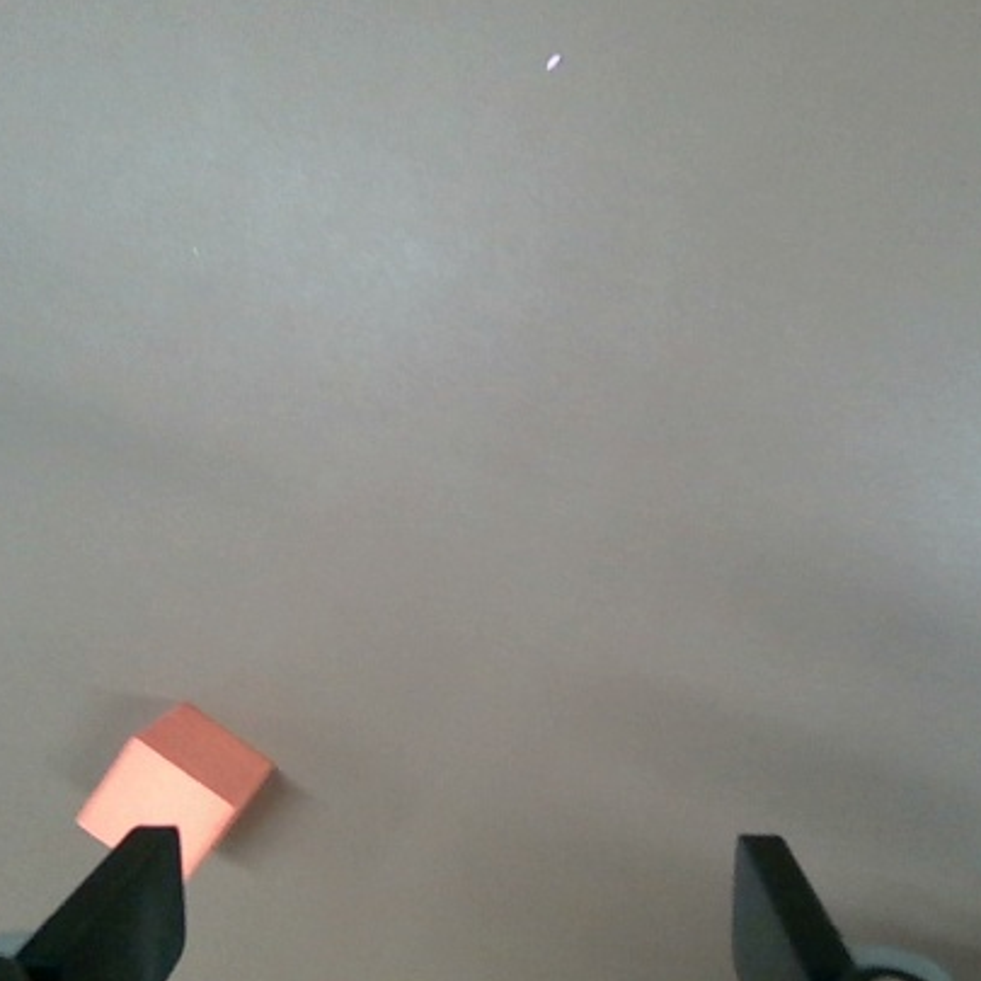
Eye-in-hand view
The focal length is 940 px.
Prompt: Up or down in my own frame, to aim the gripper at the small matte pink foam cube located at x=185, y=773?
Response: Move the gripper down.

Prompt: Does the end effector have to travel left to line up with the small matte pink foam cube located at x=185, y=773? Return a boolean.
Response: true

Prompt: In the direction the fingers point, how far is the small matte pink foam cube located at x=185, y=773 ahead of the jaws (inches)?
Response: 12.0 in in the pointing direction.

